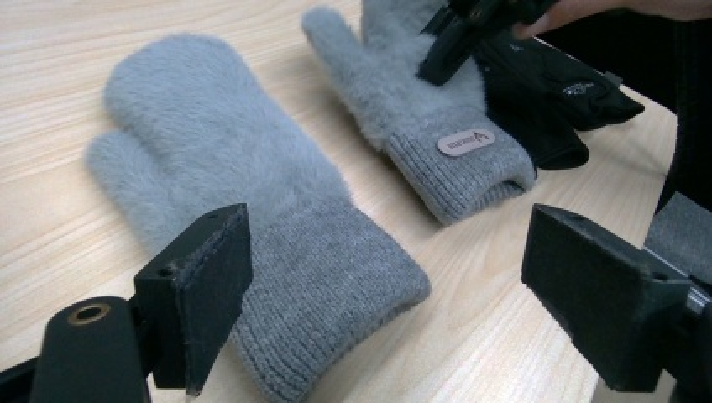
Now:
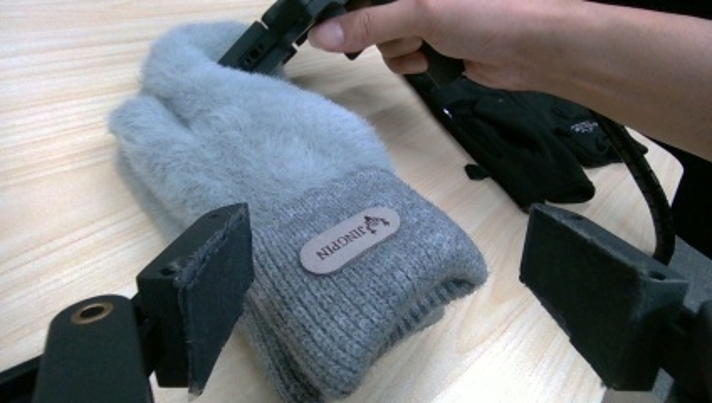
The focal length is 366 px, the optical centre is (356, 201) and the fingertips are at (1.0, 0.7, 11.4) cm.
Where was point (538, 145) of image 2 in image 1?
[527, 111]
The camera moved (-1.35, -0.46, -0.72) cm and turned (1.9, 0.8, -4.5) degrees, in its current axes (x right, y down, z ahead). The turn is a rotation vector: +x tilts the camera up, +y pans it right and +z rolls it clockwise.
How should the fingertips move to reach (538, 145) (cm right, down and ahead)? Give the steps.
Same point in image 1: (527, 111)
Lens distortion: small
Without the rotation = (527, 111) rotated by (-1.9, -0.8, 4.5) degrees = (526, 138)
Disparity in x = 526 − 538 = -12 px
Pixels from centre = 526 − 356 = 170 px
Depth = (focal length × move right − pixels from centre × move ahead) / disparity = (366 × (-1.35) − 170 × (-0.72)) / (-12) = (-494.1 − (-122.4)) / (-12) = -371.7 / (-12) = 31.0 cm
Right of the camera = (x − centre x) × depth / focal length = (538 − 356) × 31.0 / 366 = 15.4 cm
Down from the camera = (y − centre y) × depth / focal length = (145 − 201) × 31.0 / 366 = -4.7 cm
Offset = (right, down, depth) − fingertips = (15.4, -4.7, 31.0) − (1.0, 0.7, 11.4) = (14.4, -5.4, 19.6) cm
Is that point where the fingertips would close? no
